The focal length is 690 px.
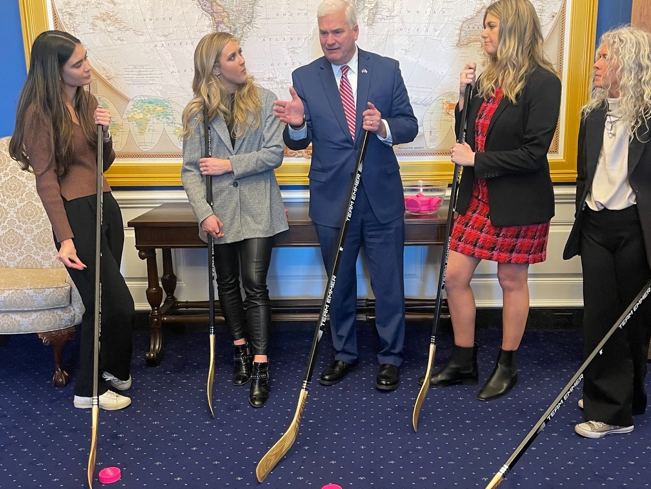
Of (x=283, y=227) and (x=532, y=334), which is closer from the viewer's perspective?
(x=283, y=227)

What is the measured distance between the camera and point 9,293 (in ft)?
11.0

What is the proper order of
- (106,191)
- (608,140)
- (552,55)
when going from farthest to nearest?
(552,55), (106,191), (608,140)

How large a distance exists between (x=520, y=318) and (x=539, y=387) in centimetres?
40

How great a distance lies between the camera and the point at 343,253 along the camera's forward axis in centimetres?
321

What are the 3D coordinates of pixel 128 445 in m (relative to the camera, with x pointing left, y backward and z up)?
(0.79, -2.80, -0.81)

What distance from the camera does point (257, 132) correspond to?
3.07m

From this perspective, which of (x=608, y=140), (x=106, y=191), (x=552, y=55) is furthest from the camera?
(x=552, y=55)

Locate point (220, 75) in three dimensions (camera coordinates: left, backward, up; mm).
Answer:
(451, -3026, 732)

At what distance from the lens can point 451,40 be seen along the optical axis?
3718 mm

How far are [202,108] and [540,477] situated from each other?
79.2 inches

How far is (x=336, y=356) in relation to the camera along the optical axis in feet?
11.1

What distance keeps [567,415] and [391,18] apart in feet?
7.28

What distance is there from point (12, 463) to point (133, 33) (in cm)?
230

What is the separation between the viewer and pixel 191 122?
3043 millimetres

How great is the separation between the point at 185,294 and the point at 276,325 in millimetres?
585

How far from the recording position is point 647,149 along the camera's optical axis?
2515 millimetres

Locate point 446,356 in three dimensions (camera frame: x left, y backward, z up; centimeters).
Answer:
(-64, -360, -59)

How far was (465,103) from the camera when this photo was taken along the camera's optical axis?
9.70ft

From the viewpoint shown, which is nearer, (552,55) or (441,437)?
(441,437)

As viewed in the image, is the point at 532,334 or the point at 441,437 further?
the point at 532,334

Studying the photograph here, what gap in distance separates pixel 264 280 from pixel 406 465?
108cm

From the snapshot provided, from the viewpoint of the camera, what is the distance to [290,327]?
4.13m
